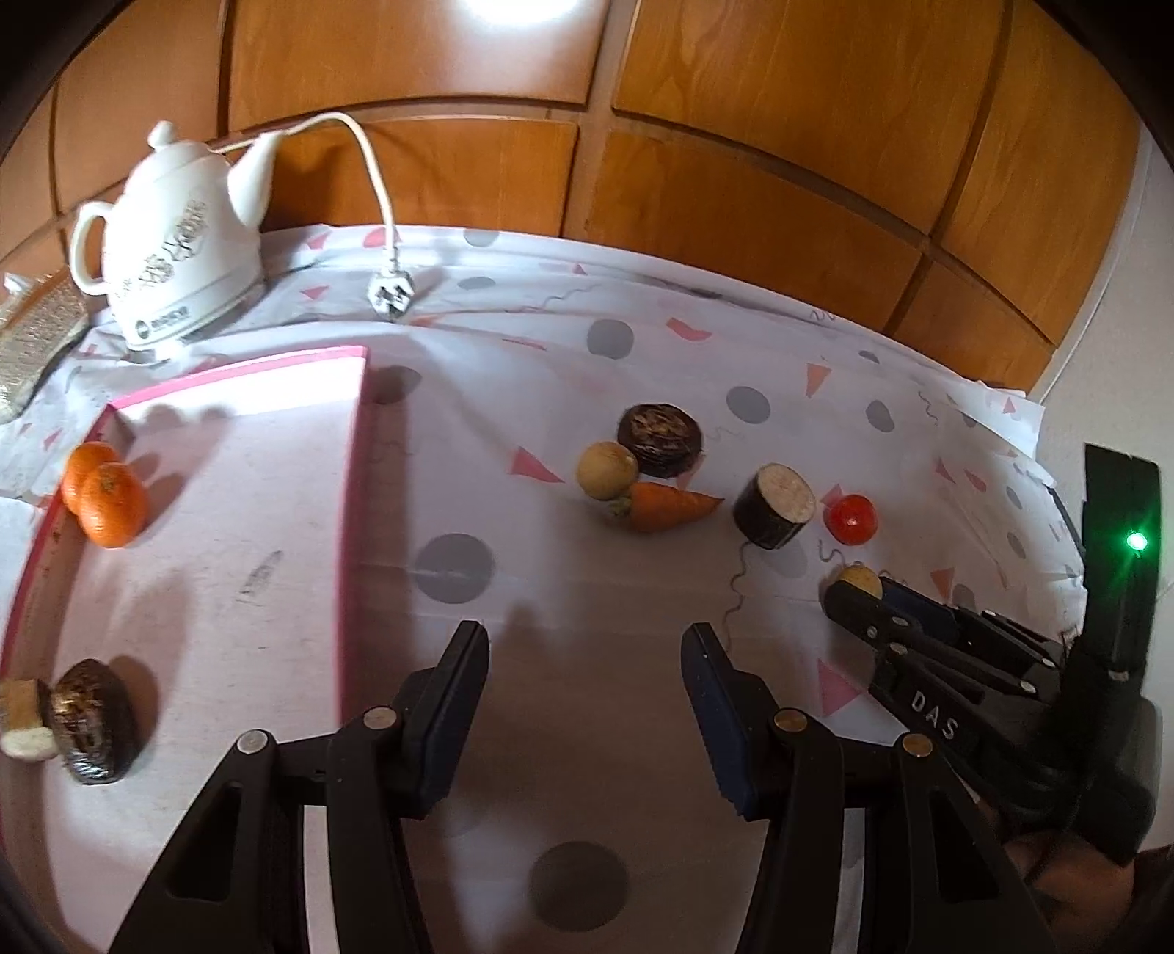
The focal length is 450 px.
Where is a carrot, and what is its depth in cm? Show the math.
Position in the image: (650, 508)
Opposite edges: (662, 530), (670, 485)
Apparent span = √((670 - 662)² + (530 - 485)²) = 46 px
True span ≈ 1.9 cm
Distance = focal length × true span / apparent span = 450 × 1.9 / 46 = 18.6 cm
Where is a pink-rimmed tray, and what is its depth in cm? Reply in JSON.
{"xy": [218, 614], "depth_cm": 12.4}
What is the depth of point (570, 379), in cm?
24.6
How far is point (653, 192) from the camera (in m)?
0.33
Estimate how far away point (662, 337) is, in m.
0.28
